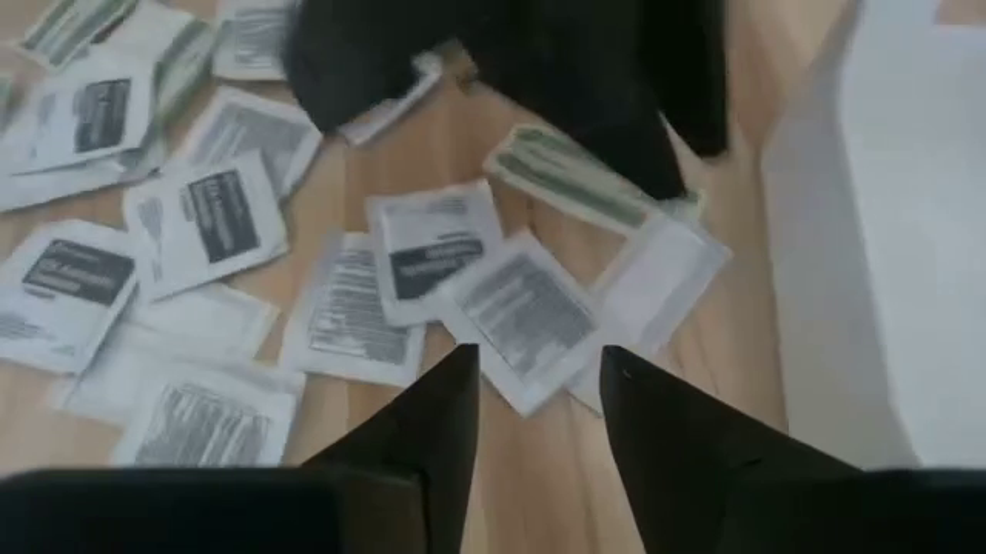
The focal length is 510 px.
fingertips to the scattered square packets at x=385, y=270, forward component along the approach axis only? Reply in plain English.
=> 82 mm in the pointing direction.
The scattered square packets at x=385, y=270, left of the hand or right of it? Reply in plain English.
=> My answer: left.
